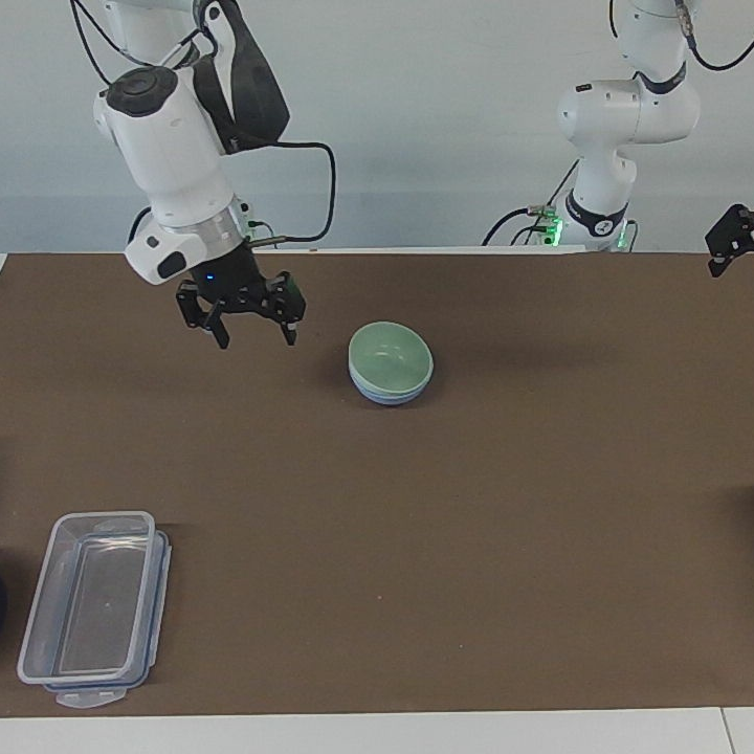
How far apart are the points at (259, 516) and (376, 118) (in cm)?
118.0
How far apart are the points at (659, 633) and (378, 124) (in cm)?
139.9
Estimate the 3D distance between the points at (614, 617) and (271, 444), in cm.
54.8
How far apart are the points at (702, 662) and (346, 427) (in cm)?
58.4
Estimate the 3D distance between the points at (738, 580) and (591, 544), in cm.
20.1
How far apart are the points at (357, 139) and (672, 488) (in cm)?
125.4
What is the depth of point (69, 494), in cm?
94.2
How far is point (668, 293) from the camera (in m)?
1.193
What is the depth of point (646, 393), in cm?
106.5
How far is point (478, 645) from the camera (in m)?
0.832
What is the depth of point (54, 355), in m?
1.087
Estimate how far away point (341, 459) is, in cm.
98.6
